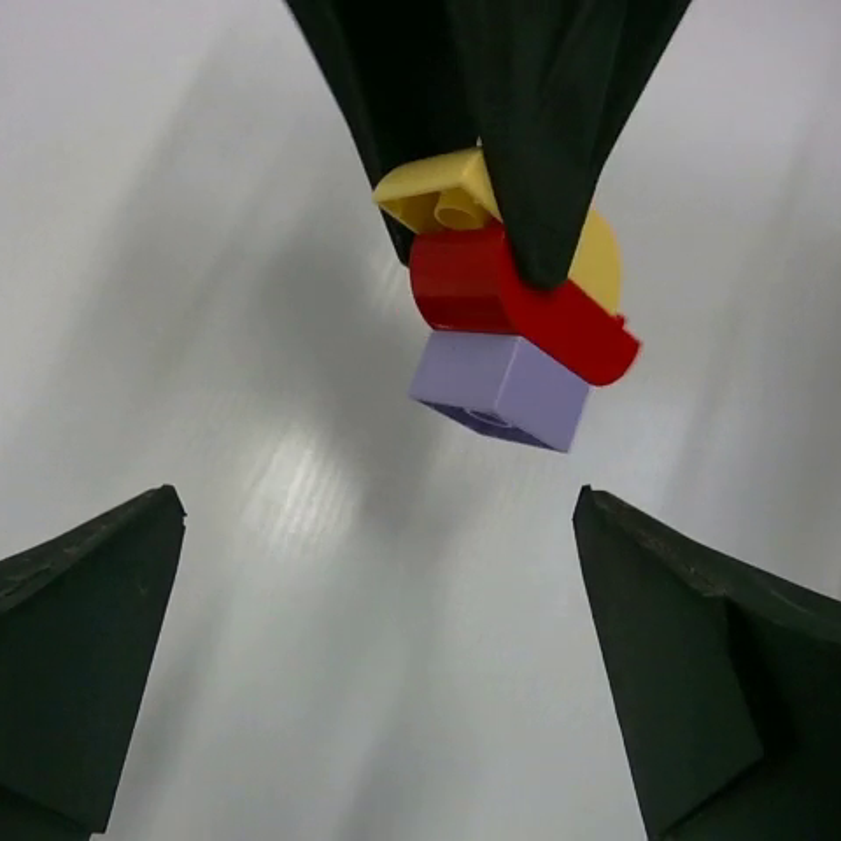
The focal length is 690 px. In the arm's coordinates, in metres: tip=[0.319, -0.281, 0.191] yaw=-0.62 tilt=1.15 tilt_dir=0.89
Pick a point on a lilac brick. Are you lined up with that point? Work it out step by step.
Lilac brick: pixel (494, 384)
Spot straight below the gripper: (342, 565)
Error right in the image ~ 0.028 m
Error up in the image ~ 0.028 m
Image right, in the arm's axes = (cos(yaw), sin(yaw)) = (cos(-0.62), sin(-0.62)) = (0.814, -0.581)
Image up, in the arm's axes = (-sin(yaw), cos(yaw)) = (0.581, 0.814)
Move = error right * image right + error up * image up = 0.028 * (0.814, -0.581) + 0.028 * (0.581, 0.814) = (0.039, 0.007) m
Goal = tip + move = (0.319, -0.281) + (0.039, 0.007) = (0.358, -0.274) m
Length of the move = sqrt(0.039**2 + 0.007**2) = 0.040 m
Lined up (within 0.02 m)? 0.040 >= 0.02, so no
